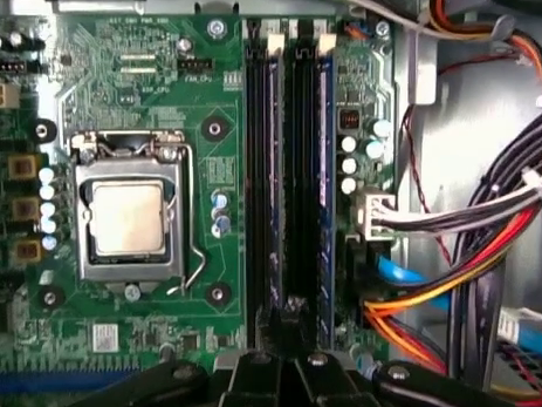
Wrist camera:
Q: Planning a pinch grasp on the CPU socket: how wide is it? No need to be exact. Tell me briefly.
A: Probably around 0.05 m.
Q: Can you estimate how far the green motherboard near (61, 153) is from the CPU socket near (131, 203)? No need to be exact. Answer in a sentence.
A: It comes to 0.04 m.
